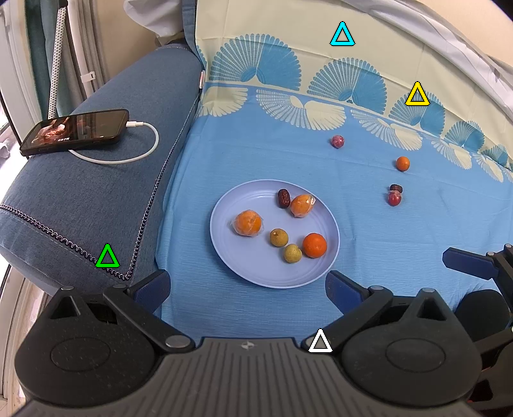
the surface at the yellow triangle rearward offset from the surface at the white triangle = 0.510 meters.
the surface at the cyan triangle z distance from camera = 0.492 meters.
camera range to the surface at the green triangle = 0.218 meters.
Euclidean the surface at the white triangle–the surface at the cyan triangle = 0.740 meters.
